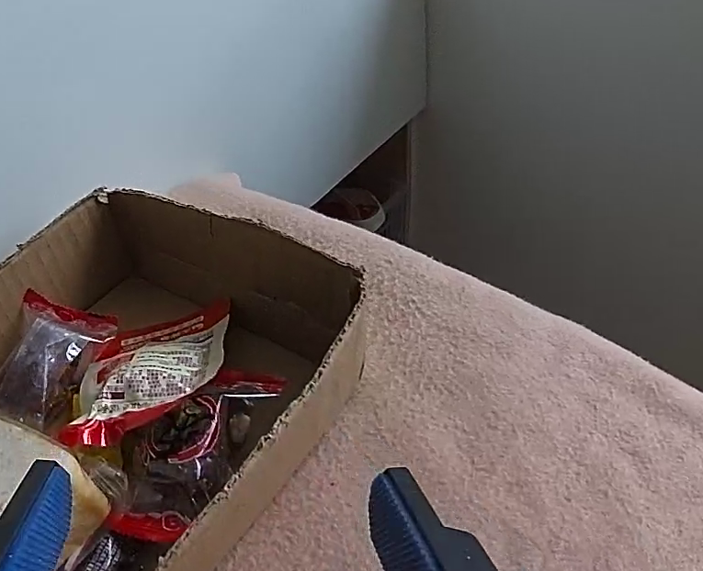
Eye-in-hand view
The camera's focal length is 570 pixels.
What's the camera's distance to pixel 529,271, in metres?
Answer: The camera is 0.799 metres from pixel 529,271.
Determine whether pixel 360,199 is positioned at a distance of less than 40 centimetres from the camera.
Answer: Nope.
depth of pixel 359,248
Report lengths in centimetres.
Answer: Roughly 32.8 centimetres.
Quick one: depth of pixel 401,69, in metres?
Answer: It's 0.645 metres away.
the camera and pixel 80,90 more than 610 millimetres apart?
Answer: Nope.
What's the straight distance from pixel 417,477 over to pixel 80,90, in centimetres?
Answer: My estimate is 28.5 centimetres.
